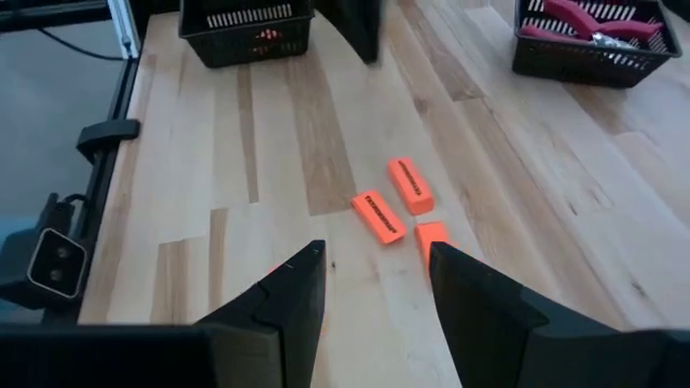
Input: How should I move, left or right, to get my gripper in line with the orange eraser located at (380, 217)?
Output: right
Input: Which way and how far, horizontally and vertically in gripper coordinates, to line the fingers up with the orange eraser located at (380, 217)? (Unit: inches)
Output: right: 0.7 inches, then down: 2.5 inches
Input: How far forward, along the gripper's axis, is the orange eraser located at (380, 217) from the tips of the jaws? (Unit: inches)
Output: approximately 6.8 inches
